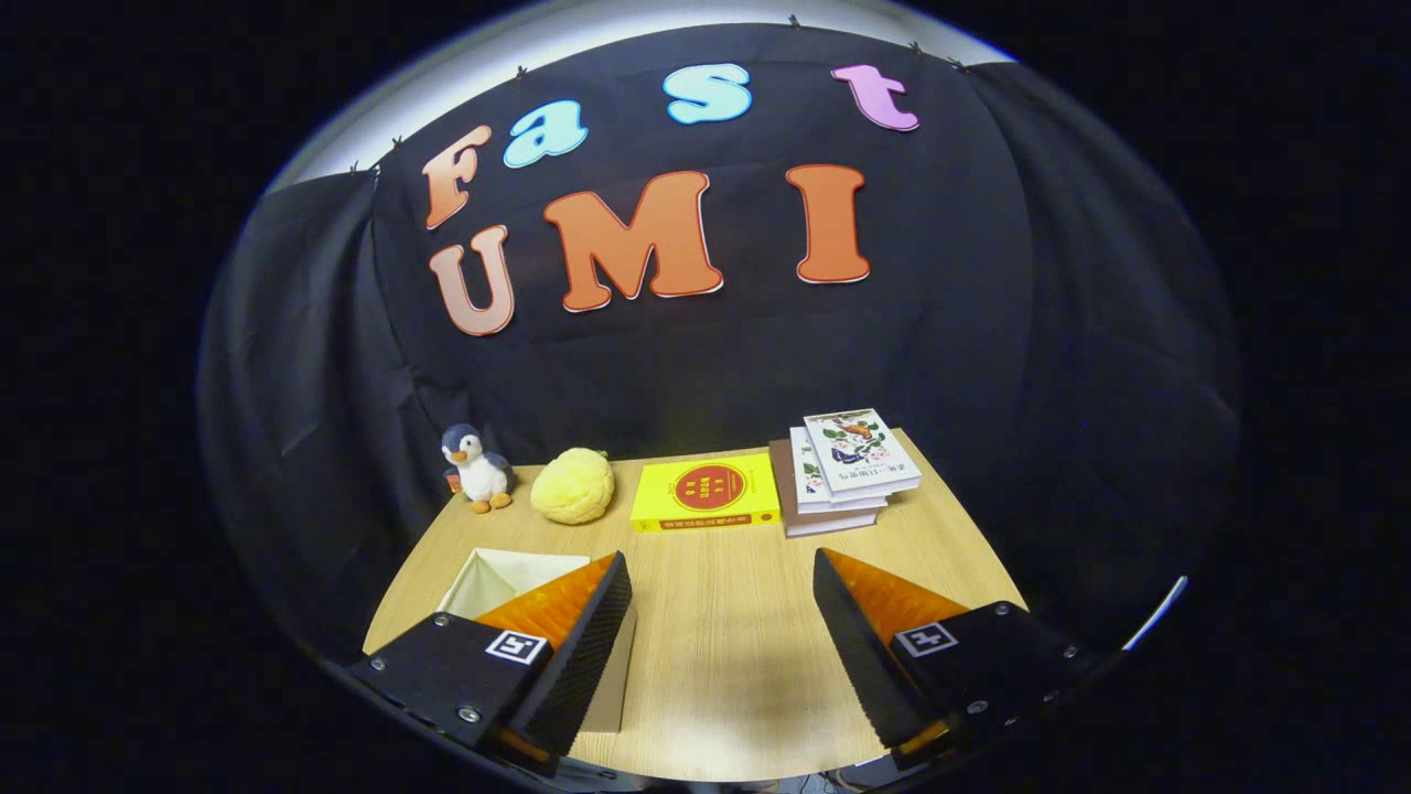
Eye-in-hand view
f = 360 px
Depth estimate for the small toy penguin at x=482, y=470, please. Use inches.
About 27.4 inches.

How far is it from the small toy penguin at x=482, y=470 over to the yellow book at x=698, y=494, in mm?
They're about 506 millimeters apart.

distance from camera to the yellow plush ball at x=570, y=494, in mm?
Around 612 millimeters.

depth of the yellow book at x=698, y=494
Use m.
The camera is 0.647 meters from the yellow book at x=698, y=494.

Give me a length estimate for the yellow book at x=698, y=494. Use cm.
Somewhere around 26.0 centimeters.

